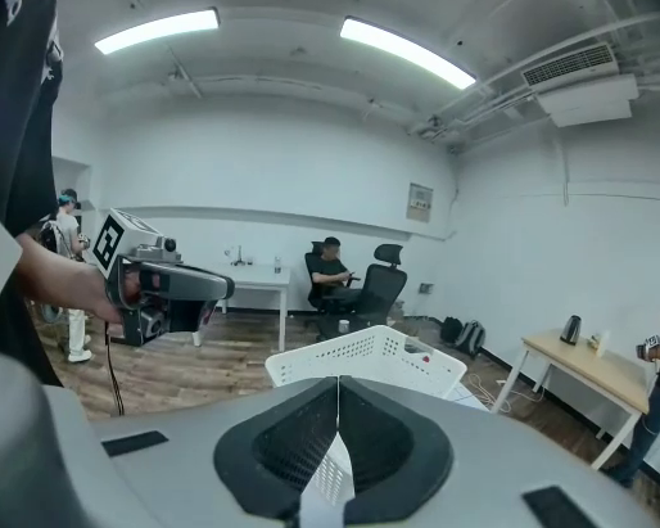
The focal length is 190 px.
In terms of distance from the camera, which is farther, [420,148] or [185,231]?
[420,148]

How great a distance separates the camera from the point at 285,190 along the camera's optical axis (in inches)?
98.04

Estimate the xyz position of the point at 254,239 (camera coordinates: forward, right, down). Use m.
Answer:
(2.582, -1.026, -0.343)

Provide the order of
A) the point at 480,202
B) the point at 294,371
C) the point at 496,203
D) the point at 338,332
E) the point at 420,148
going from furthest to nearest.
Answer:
1. the point at 420,148
2. the point at 480,202
3. the point at 496,203
4. the point at 338,332
5. the point at 294,371

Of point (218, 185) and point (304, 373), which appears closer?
point (304, 373)

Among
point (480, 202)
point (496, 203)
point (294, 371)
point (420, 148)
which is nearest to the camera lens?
point (294, 371)

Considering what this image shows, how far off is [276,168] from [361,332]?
2.543 metres

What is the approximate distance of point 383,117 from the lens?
8.174 ft

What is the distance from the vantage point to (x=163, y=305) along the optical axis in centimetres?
20.2

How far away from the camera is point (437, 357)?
0.393m

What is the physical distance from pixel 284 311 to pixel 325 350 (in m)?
1.496

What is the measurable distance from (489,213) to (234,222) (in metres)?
3.554

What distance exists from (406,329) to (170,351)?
2.602 meters

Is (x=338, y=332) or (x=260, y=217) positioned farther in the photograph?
(x=260, y=217)

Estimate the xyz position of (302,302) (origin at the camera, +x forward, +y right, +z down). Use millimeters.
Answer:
(2820, -412, 567)

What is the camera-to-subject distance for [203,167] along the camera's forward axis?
2.241 metres

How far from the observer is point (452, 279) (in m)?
2.828

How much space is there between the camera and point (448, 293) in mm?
2869

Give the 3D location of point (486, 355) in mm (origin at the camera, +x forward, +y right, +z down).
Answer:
(2005, 2121, 1200)

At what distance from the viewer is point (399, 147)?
2.655 m

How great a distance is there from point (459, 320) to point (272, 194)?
3156mm

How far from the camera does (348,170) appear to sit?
2.588 m

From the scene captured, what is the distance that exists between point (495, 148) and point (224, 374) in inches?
168.66
